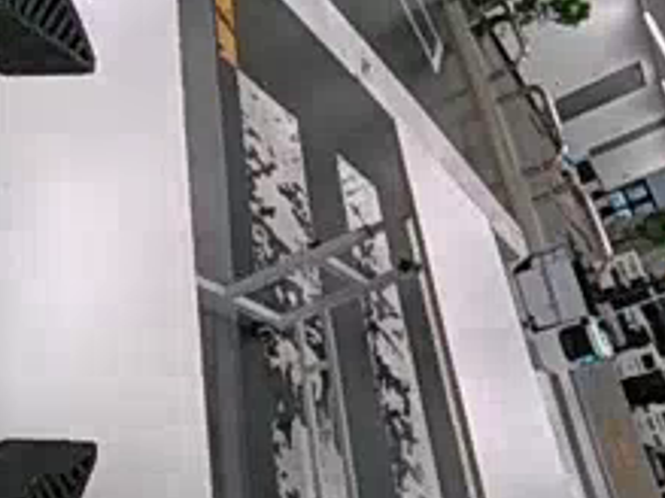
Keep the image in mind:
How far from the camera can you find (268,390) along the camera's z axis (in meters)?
1.939

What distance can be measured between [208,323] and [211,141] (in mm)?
684

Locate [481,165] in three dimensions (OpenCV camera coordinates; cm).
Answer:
(145.8, -81.7, 646.5)

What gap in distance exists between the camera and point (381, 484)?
2.304 metres

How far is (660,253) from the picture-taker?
1083.6cm

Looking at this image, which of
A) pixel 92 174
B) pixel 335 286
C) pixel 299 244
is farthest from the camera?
pixel 335 286

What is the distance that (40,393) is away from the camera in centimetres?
42.6

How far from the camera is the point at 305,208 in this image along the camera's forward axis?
8.595 feet

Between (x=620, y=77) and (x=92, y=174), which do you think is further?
(x=620, y=77)

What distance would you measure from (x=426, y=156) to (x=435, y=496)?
5.429ft

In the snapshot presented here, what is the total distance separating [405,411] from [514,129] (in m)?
6.071

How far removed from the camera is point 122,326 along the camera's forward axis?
51.1 cm

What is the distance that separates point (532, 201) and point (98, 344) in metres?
7.152

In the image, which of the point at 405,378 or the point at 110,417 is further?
the point at 405,378

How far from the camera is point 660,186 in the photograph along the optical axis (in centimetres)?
1099.6

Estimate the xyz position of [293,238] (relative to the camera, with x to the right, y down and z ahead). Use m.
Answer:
(-0.145, -0.038, 2.435)

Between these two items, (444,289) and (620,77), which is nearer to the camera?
(444,289)

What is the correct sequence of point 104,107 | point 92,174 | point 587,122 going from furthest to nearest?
point 587,122, point 104,107, point 92,174

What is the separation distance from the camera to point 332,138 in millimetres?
3182

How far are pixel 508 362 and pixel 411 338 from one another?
163.8 centimetres

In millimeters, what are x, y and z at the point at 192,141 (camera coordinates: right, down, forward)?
(-441, -341, 2091)

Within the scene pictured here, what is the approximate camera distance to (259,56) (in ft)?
9.220

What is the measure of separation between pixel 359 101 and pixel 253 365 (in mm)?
2253
